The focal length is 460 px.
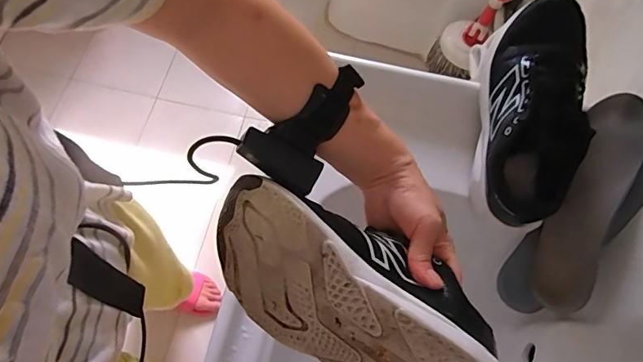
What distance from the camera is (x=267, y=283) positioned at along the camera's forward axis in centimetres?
36.1

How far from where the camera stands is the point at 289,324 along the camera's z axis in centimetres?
35.4

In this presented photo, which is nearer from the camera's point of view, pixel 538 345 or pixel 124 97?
pixel 538 345

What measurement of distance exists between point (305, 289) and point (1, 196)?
0.207 metres

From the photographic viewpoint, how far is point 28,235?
21.5 cm

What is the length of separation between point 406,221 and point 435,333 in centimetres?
10.5

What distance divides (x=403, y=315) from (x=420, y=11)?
4.568 ft

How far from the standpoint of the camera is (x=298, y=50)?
1.136 feet

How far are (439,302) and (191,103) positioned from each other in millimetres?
1425

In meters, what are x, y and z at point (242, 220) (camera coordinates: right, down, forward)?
(-0.064, 0.032, 0.374)

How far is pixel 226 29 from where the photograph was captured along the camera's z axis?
1.086 feet

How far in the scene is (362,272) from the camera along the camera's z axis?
1.103 feet

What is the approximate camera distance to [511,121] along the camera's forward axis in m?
0.485

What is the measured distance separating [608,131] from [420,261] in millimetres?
343

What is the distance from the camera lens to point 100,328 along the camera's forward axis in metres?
0.395

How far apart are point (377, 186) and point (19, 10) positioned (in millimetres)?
279

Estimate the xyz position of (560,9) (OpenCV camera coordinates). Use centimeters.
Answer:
(27.8, -19.9, 54.4)

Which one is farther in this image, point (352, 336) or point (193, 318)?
point (193, 318)

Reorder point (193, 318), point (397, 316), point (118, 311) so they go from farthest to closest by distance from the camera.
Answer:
point (193, 318), point (118, 311), point (397, 316)

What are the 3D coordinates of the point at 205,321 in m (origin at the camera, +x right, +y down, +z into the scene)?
(-0.333, 0.403, 1.309)

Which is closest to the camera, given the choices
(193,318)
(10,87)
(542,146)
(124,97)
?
(10,87)

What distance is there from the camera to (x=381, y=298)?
0.322 meters

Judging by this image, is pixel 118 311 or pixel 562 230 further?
pixel 562 230
